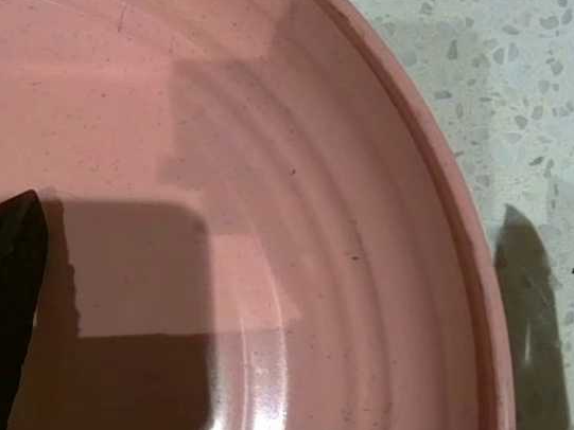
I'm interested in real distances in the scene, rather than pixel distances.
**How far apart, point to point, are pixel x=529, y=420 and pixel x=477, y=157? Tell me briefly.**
Just about 5.7 cm.

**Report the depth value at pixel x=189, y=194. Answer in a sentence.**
It's roughly 13.3 cm from the lens.

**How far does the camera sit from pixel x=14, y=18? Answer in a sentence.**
It's 13.9 cm away.

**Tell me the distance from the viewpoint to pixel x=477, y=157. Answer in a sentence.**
That's 15.3 cm.

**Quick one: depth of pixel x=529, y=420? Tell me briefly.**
Estimated at 14.0 cm.

